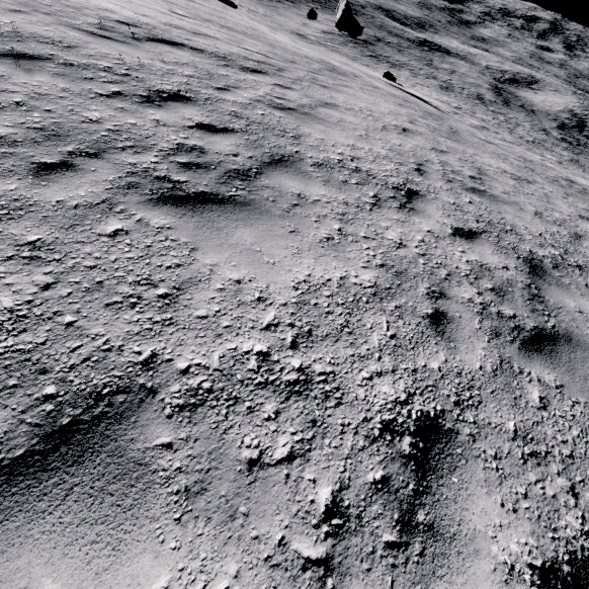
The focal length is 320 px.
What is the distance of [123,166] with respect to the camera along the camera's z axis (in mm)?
3526

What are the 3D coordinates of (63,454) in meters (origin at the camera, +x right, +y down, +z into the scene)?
(-1.19, 0.82, 1.69)

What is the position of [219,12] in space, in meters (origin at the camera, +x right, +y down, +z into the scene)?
(-3.64, -13.61, 15.36)

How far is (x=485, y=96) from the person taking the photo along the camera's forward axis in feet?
181

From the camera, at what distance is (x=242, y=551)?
1.63m

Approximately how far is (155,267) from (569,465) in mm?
3686

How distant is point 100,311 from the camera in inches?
90.5

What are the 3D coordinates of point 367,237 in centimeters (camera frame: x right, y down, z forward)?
(91, -71, 398)

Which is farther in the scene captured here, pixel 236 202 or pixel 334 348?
pixel 236 202

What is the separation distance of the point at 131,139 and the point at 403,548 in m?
4.72

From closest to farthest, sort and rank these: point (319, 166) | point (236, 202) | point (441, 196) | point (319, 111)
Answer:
point (236, 202)
point (319, 166)
point (441, 196)
point (319, 111)

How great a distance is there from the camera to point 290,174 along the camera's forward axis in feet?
14.9

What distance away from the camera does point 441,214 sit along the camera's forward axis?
202 inches

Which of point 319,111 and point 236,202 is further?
point 319,111

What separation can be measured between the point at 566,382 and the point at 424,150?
599 cm

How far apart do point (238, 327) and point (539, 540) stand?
2.44 m

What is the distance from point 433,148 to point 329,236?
5937 millimetres

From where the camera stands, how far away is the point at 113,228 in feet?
9.43

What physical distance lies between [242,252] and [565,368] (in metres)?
3.57

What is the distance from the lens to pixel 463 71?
2508 inches

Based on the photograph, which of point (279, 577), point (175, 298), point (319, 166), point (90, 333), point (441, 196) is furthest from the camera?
point (441, 196)

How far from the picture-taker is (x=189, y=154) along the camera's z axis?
410 cm

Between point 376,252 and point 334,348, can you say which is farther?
point 376,252
